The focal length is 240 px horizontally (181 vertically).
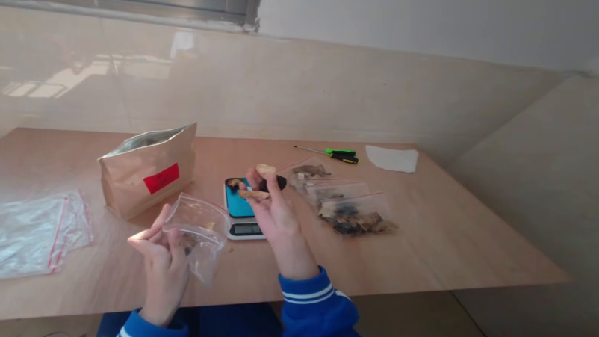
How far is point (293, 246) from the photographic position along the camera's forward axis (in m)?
0.333

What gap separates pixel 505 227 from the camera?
0.677 meters

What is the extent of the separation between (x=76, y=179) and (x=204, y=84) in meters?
0.420

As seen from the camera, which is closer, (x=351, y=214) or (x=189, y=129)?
(x=189, y=129)

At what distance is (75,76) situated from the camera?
1.555 meters

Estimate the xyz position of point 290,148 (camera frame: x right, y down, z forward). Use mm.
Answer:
(-29, -80, 726)

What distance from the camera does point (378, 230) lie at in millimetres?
555

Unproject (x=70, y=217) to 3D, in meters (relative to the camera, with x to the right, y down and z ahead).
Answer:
(-0.412, 0.121, 0.375)

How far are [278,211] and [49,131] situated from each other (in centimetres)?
69.0

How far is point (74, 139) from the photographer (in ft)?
1.707

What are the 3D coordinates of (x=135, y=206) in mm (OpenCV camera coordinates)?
(-304, 95, 406)

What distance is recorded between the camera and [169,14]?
1.269 ft

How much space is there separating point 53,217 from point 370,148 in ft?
2.753

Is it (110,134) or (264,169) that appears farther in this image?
(110,134)

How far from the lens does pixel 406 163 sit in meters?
0.797

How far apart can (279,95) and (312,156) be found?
254mm

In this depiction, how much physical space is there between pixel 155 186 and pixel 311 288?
12.33 inches

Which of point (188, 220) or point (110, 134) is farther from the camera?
point (110, 134)

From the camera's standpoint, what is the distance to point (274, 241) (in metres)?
0.339

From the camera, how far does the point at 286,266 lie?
33.1 centimetres

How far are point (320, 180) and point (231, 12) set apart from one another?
527 millimetres
